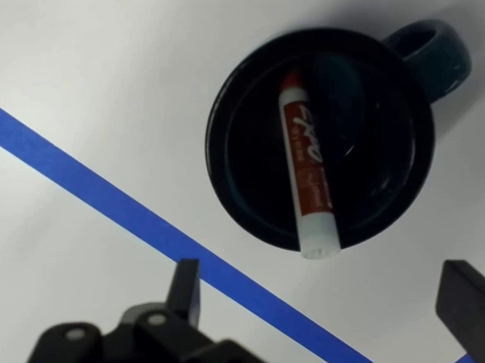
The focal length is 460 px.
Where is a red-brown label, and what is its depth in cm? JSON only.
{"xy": [306, 151], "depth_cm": 22.5}
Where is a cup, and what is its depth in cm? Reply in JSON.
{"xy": [377, 81], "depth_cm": 20.9}
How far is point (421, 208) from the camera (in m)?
0.31
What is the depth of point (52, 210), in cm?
32.1
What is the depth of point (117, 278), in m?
0.35
